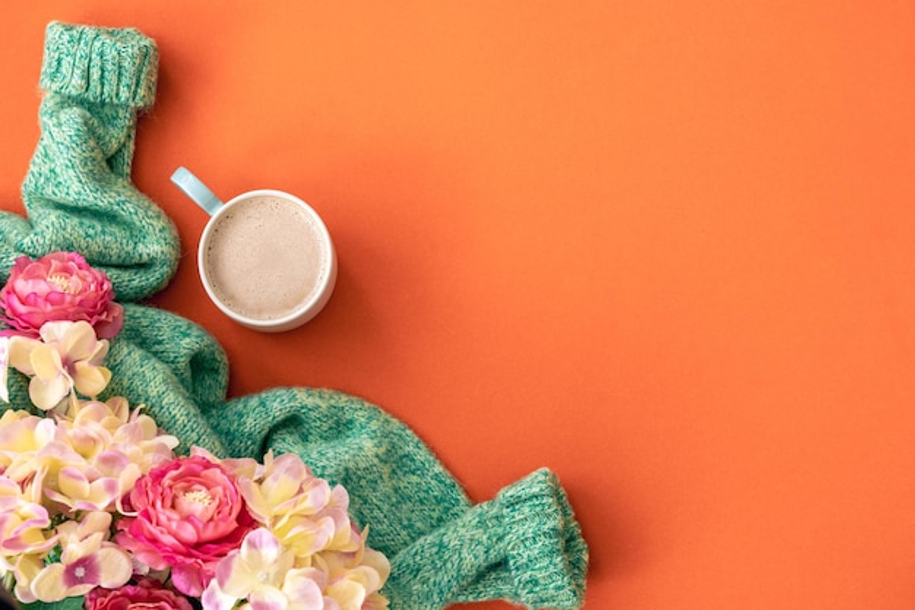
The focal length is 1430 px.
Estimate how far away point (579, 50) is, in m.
1.037
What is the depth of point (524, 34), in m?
1.041
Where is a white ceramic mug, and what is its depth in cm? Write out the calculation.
Position in the image: (263, 256)
Endpoints: (180, 168), (316, 313)
Size in pixels = √((316 − 180)² + (313 − 168)²) = 199 px
Actual size ≈ 13.7 cm
Distance from the camera = focal length × actual size ÷ size in pixels = 1430 × 13.7 ÷ 199 = 98.4 cm
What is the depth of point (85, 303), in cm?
89.1
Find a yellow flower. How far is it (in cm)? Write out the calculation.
Position in the image: (62, 362)
Endpoints: (10, 364), (103, 360)
Size in pixels = √((103 − 10)² + (364 − 360)²) = 93 px
Actual size ≈ 5.3 cm
Distance from the camera = focal length × actual size ÷ size in pixels = 1430 × 5.3 ÷ 93 = 81.5 cm
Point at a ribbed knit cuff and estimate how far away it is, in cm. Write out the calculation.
Position in the image: (100, 65)
Endpoints: (44, 53), (155, 75)
Size in pixels = √((155 − 44)² + (75 − 53)²) = 113 px
Actual size ≈ 8.0 cm
Distance from the camera = focal length × actual size ÷ size in pixels = 1430 × 8.0 ÷ 113 = 101.2 cm
